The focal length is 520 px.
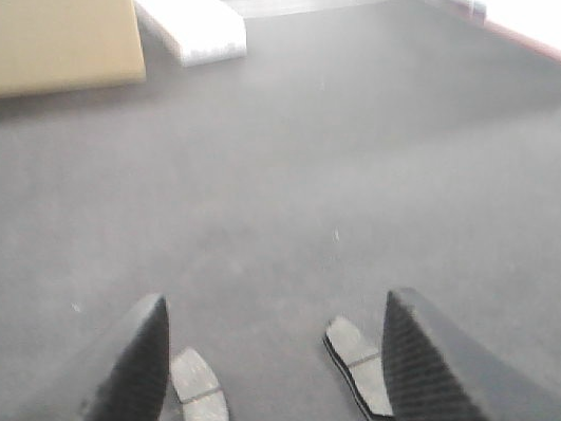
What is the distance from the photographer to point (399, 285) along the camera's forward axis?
52.7 cm

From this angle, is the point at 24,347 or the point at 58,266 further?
the point at 58,266

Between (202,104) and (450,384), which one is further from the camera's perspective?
(202,104)

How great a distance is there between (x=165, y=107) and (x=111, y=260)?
1.249ft

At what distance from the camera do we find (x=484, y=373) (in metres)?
0.09

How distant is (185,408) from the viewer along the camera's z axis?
0.41 m

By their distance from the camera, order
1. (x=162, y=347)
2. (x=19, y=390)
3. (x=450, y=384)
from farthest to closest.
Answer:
(x=19, y=390) → (x=162, y=347) → (x=450, y=384)

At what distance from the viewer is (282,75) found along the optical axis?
0.97 metres

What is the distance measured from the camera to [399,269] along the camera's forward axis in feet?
1.79

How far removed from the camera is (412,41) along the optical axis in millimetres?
1102

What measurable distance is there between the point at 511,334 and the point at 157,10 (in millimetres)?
997

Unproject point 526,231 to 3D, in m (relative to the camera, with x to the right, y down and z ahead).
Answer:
(0.276, 0.023, 0.593)

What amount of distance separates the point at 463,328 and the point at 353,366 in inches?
4.67

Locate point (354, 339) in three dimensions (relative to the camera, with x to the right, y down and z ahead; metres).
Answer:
(0.064, 0.112, 0.459)

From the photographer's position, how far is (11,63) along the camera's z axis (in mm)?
888

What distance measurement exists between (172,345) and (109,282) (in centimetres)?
11.3

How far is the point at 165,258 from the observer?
567mm

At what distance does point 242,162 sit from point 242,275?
227mm

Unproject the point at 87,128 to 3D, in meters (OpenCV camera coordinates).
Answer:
(-0.303, -0.128, 0.816)

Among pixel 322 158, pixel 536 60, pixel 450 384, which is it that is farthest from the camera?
pixel 536 60

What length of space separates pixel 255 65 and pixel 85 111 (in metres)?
0.34

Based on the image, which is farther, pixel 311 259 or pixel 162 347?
pixel 311 259

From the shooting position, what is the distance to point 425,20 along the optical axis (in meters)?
1.21
